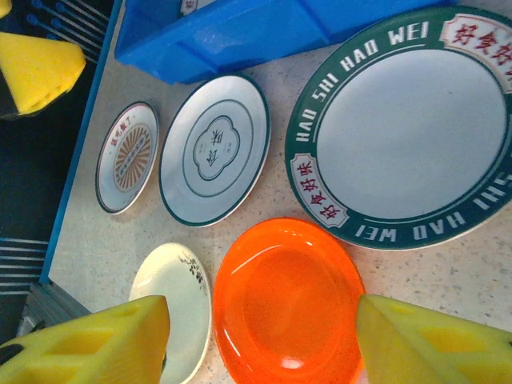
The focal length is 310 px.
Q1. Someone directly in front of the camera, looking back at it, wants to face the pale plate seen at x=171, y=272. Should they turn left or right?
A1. right

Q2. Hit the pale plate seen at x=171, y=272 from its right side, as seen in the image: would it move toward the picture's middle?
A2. no

